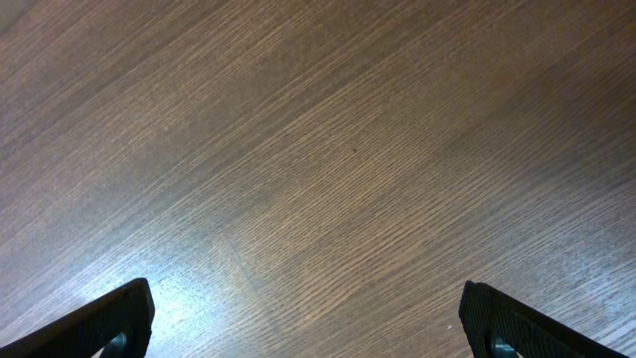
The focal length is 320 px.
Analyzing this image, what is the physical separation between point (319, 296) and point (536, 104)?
0.22 metres

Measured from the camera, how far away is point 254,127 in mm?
270

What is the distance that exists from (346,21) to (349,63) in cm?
3.5

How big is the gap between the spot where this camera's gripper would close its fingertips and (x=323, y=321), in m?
0.18

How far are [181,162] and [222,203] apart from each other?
51 mm

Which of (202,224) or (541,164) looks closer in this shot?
(541,164)

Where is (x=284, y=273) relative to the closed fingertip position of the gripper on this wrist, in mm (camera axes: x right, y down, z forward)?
(-24, 43, 166)

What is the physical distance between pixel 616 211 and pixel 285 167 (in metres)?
0.24

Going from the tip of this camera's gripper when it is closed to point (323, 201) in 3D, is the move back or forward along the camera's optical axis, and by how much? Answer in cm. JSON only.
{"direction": "forward", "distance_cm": 16.4}

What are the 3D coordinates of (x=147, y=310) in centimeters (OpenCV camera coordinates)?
(-4.8, 3.8, 9.1)

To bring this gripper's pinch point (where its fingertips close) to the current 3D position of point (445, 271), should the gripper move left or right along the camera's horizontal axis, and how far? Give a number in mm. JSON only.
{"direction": "right", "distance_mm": 99}

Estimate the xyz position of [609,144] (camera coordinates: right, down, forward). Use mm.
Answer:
(212, -24, 230)

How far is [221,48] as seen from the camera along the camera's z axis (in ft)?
0.91

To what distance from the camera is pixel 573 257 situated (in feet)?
0.76

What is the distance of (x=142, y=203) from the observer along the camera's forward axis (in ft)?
0.92

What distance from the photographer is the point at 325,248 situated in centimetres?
25.7

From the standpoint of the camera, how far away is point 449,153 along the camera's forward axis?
24.6 centimetres

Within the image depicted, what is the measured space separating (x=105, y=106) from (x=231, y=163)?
13.2 cm

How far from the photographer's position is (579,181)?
0.23 m

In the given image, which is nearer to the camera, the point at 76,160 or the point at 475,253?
the point at 475,253

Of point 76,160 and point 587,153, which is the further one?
point 76,160

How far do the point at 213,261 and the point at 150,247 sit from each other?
0.06 metres

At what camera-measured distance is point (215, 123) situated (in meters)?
0.28

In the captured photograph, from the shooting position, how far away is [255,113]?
10.63 inches

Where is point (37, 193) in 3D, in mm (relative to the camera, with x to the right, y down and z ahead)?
(-259, 15, 297)
